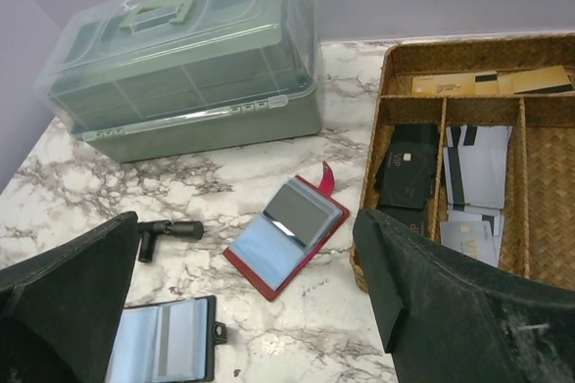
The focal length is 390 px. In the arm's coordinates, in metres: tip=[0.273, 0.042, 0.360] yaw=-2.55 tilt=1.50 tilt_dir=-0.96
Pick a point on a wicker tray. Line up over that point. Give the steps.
Wicker tray: at (539, 233)
Going straight down, the gripper lands at: (365, 364)
Error right in the image ≈ 0.212 m
Error up in the image ≈ 0.117 m
Image right, in the arm's axes = (cos(yaw), sin(yaw)) = (cos(-2.55), sin(-2.55)) = (-0.830, -0.558)
Image up, in the arm's axes = (-sin(yaw), cos(yaw)) = (0.558, -0.830)
Move = error right · image right + error up · image up = 0.212 · (-0.830, -0.558) + 0.117 · (0.558, -0.830) = (-0.111, -0.215) m
Target = tip + move = (0.273, 0.042) + (-0.111, -0.215) = (0.162, -0.173) m
Distance to move = √((-0.111)² + (-0.215)²) = 0.242 m
Lined up already (within 0.02 m)? 0.242 ≥ 0.02, so no
